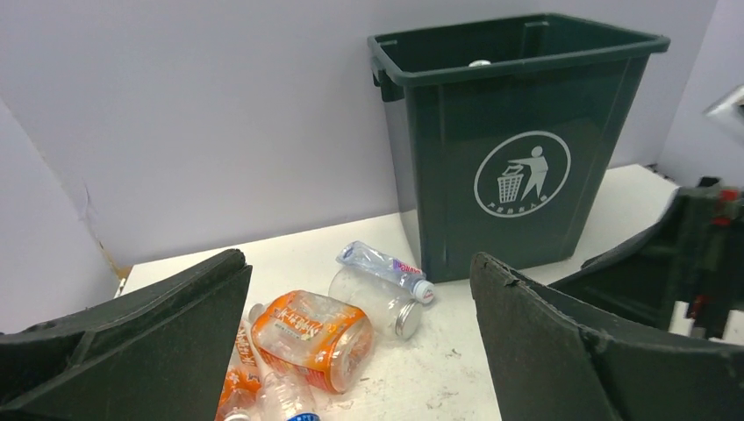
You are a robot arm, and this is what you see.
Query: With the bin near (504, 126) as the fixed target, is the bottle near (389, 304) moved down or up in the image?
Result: Up
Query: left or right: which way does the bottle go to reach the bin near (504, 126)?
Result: Right
